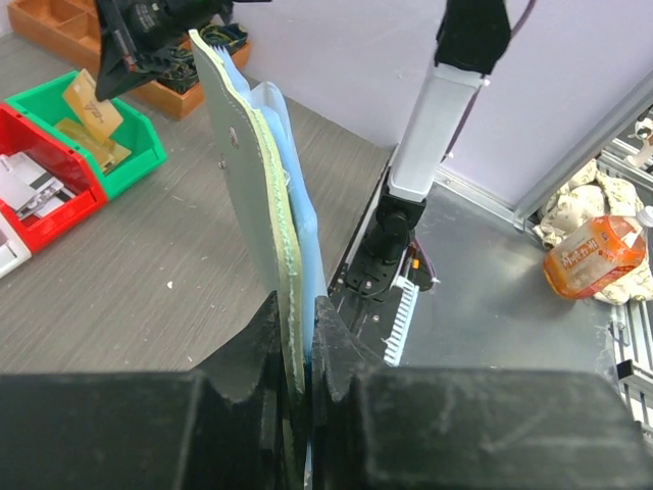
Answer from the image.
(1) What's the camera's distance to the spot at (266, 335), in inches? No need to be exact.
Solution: 4
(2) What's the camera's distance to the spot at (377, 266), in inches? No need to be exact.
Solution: 28
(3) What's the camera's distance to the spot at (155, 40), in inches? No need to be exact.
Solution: 20
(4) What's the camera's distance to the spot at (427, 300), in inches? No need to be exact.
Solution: 28
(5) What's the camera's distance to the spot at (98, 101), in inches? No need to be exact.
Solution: 22
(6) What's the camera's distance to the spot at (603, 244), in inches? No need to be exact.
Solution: 30
